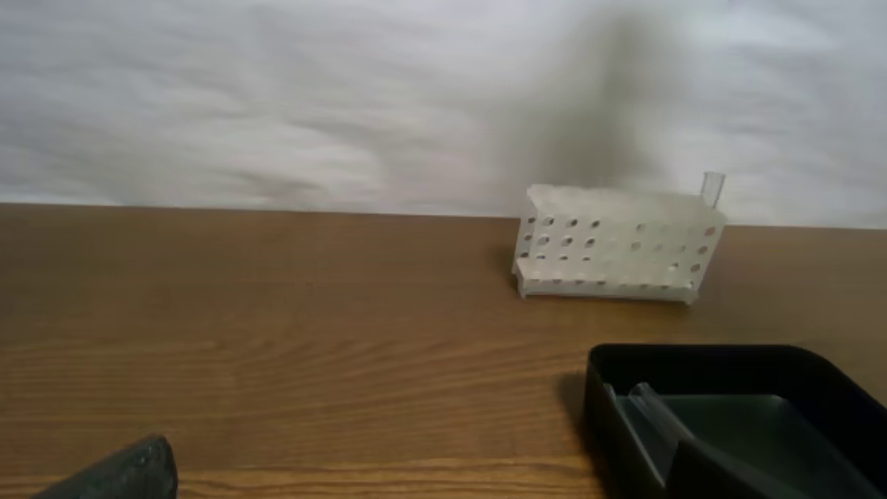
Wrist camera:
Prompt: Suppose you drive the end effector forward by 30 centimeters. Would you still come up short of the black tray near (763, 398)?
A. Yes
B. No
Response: B

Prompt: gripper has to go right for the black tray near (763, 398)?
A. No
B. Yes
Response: B

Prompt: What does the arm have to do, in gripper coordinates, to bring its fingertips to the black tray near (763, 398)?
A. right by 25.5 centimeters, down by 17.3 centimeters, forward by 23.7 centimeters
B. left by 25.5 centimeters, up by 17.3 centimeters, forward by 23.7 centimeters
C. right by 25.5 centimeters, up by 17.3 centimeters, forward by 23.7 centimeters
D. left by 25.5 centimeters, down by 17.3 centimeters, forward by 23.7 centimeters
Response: A

